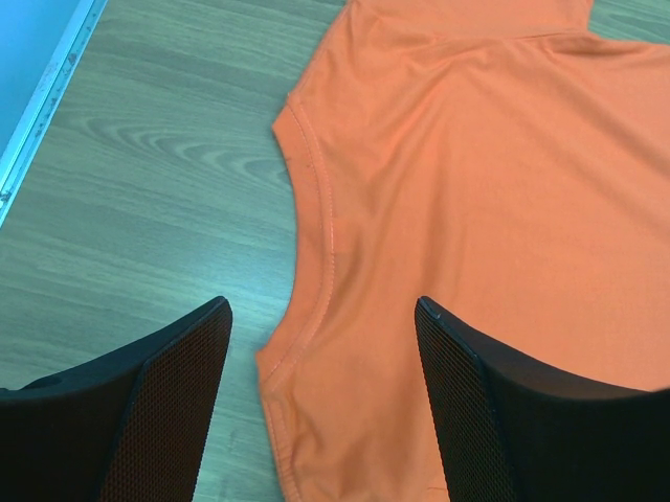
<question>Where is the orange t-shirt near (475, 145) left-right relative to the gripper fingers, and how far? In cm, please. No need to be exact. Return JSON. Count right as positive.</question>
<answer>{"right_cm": 12}</answer>
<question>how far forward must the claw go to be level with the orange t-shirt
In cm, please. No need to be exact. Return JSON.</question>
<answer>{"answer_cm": 20}</answer>
